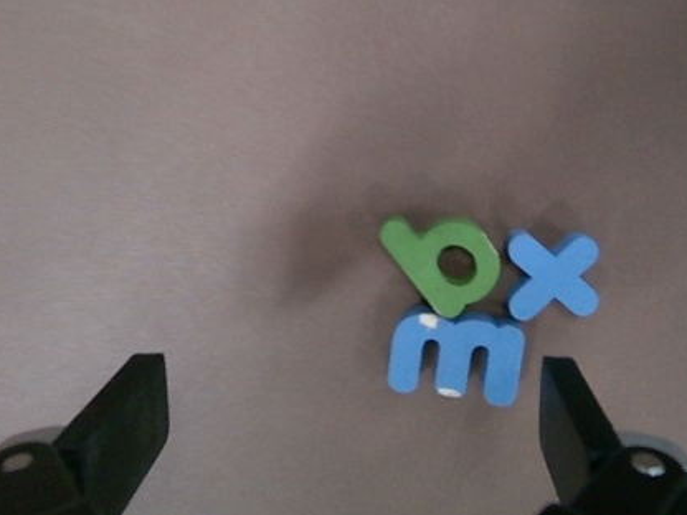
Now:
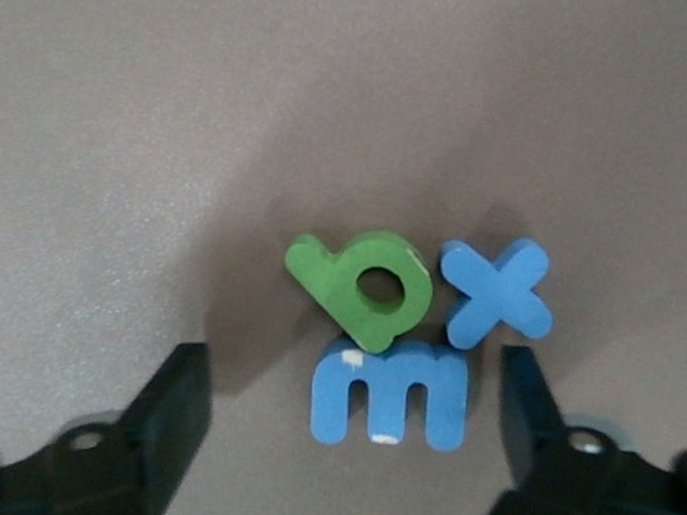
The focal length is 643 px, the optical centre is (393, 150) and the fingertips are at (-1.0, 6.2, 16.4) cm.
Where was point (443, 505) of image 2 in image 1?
[492, 456]
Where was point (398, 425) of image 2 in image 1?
[462, 381]
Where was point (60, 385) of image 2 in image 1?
[178, 328]
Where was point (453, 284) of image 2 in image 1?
[517, 265]
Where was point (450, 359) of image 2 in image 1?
[510, 327]
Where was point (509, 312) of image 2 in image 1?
[562, 293]
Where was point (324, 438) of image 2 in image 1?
[398, 388]
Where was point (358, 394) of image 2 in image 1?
[430, 352]
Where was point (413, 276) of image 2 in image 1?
[485, 255]
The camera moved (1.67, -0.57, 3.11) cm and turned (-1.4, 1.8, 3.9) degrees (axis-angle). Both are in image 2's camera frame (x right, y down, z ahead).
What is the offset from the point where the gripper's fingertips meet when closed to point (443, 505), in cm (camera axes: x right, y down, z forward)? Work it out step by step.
Same point in image 1: (492, 456)
Lens distortion: small
With the camera's turn undone = (492, 456) rotated by (1.4, -1.8, -3.9) degrees = (490, 429)
Parallax in y = 429 - 505 = -76 px
Pixels from centre = 429 - 150 = 279 px
Depth = (focal length * move down - pixels from centre * move ahead) / parallax = (643 * (-0.57) - 279 * 3.11) / (-76) = (-366.51 - 867.69) / (-76) = -1234.2 / (-76) = 16.2 cm
Right of the camera = (x - centre x) * depth / focal length = (443 - 393) * 16.2 / 643 = 1.3 cm
Down from the camera = (y - centre y) * depth / focal length = (505 - 150) * 16.2 / 643 = 8.9 cm
From the fingertips = (right, down, depth) - fingertips = (1.3, 8.9, 16.2) - (-1.0, 6.2, 16.4) = (2.3, 2.7, -0.2) cm
Between the fingers? no
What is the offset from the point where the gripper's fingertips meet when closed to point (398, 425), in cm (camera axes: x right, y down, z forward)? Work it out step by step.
Same point in image 1: (462, 381)
Lens distortion: small
With the camera's turn undone = (462, 381) rotated by (1.4, -1.8, -3.9) degrees = (456, 358)
Parallax in y = 358 - 425 = -67 px
Pixels from centre = 358 - 150 = 208 px
Depth = (focal length * move down - pixels from centre * move ahead) / parallax = (643 * (-0.57) - 208 * 3.11) / (-67) = (-366.51 - 646.88) / (-67) = -1013.39 / (-67) = 15.1 cm
Right of the camera = (x - centre x) * depth / focal length = (398 - 393) * 15.1 / 643 = 0.1 cm
Down from the camera = (y - centre y) * depth / focal length = (425 - 150) * 15.1 / 643 = 6.5 cm
From the fingertips = (right, down, depth) - fingertips = (0.1, 6.5, 15.1) - (-1.0, 6.2, 16.4) = (1.1, 0.3, -1.3) cm
Between the fingers? yes
